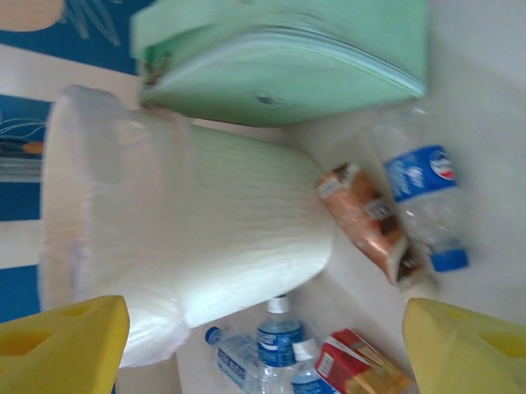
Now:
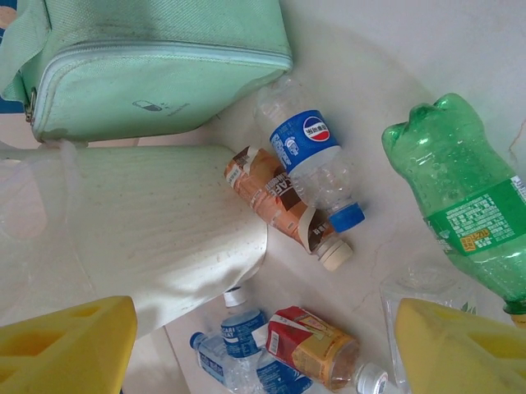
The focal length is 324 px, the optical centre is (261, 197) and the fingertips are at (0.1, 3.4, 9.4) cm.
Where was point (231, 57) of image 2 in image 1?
[389, 75]
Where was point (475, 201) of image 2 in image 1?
out of view
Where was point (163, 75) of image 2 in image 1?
[316, 74]
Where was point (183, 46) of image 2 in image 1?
[362, 54]
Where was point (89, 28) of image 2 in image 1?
[294, 14]
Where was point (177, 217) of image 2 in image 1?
[268, 217]
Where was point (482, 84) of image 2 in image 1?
out of view
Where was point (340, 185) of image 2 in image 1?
[451, 227]
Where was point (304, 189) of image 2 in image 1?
[414, 221]
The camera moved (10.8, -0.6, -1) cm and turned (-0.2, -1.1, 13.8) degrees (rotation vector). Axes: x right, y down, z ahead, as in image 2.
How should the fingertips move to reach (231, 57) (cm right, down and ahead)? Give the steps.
In image 1: (389, 75)
Lens distortion: small
Without the rotation = (389, 75) rotated by (0.2, 1.1, -13.8) degrees = (363, 45)
Parallax in x = 363 - 231 = 132 px
Pixels from centre = 363 - 261 = 102 px
Depth = (focal length * move right - pixels from centre * move ahead) / parallax = (324 * 10.8 - 102 * (-1)) / 132 = (3499.2 - (-102)) / 132 = 3601.2 / 132 = 27.3 cm
Right of the camera = (x - centre x) * depth / focal length = (231 - 261) * 27.3 / 324 = -2.5 cm
Down from the camera = (y - centre y) * depth / focal length = (57 - 197) * 27.3 / 324 = -11.8 cm
Offset = (right, down, depth) - fingertips = (-2.5, -11.8, 27.3) - (0.1, 3.4, 9.4) = (-2.6, -15.2, 17.9) cm
Is that point where the fingertips would close? no
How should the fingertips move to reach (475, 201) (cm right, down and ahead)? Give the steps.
In image 1: out of view, so can't triangulate
Depth ~ 19.0 cm
Right of the camera ~ 12.7 cm
Down from the camera ~ 0.3 cm
Offset = (right, down, depth) - fingertips = (12.7, 0.3, 19.0) - (0.1, 3.4, 9.4) = (12.6, -3.1, 9.6) cm
Is that point where the fingertips would close? no
